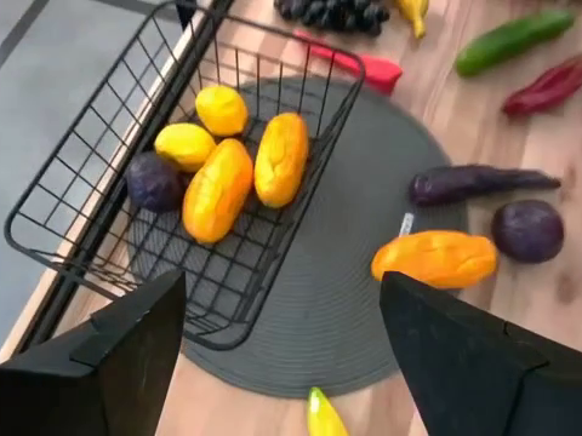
Operator: is the spot at (140,354) behind the basket at pixel (183,182) depth-wise
Robot: nope
Operator: is the spot at (523,340) behind the spot at (255,124) depth-wise
Robot: nope
Operator: is the spot at (264,181) behind the spot at (180,331) depth-wise
Robot: yep
Operator: is the spot at (43,355) behind the spot at (502,246) depth-wise
Robot: nope
Operator: For the log: distance between the spot at (43,355) and the basket at pixel (183,182), in millimetres? Just the number.
Robot: 367
